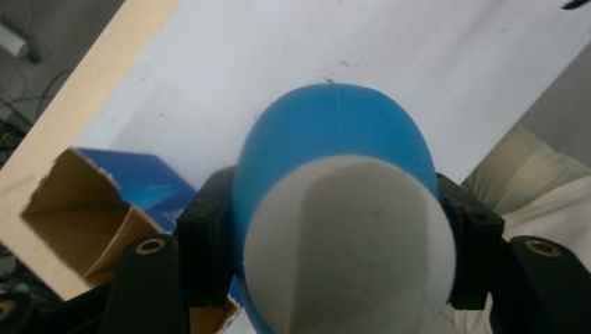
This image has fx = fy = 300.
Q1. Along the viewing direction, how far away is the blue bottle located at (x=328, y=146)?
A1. 2.8 in.

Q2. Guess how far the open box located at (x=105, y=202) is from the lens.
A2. 17.1 in.

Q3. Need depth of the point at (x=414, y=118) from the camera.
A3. 17.2 in.

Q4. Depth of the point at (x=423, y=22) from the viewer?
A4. 17.1 in.

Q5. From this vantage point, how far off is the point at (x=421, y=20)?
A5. 17.1 in.

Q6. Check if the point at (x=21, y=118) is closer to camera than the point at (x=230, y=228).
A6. No.

